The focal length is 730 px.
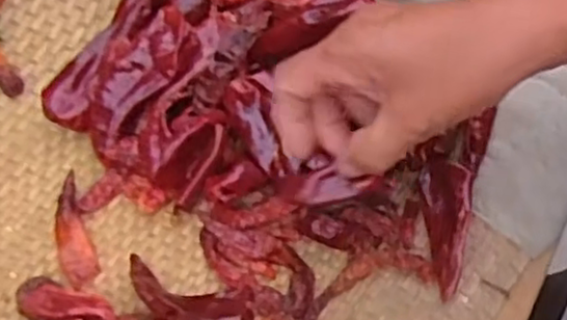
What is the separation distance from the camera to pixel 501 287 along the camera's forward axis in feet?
1.33

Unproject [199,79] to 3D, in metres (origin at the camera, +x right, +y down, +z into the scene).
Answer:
(-0.052, -0.050, 0.477)

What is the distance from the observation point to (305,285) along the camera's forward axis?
0.42 meters

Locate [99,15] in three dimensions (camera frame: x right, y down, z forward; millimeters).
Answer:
(-129, -102, 549)

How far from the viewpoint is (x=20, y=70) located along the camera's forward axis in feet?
1.77

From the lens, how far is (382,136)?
1.125ft

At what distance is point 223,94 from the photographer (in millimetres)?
469

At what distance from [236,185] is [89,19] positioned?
0.18m

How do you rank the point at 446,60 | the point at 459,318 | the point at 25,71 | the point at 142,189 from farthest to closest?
1. the point at 25,71
2. the point at 142,189
3. the point at 459,318
4. the point at 446,60

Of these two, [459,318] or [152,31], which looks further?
[152,31]

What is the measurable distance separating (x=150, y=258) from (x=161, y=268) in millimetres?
11

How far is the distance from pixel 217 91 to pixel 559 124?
0.711 feet

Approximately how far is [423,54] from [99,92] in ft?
0.80

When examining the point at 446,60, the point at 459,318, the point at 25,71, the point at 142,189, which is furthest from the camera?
the point at 25,71

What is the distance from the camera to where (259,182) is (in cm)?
46.5

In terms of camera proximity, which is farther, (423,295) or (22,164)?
(22,164)

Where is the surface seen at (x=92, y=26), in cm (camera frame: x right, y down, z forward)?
(-13.4, -9.4, 54.9)

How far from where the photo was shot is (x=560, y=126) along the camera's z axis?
17.73 inches

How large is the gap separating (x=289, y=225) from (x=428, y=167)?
9.4 centimetres

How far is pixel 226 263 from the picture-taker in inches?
17.75

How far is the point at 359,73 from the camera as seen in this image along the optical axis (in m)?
0.34

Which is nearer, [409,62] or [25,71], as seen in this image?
[409,62]

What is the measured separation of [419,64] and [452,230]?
0.401ft
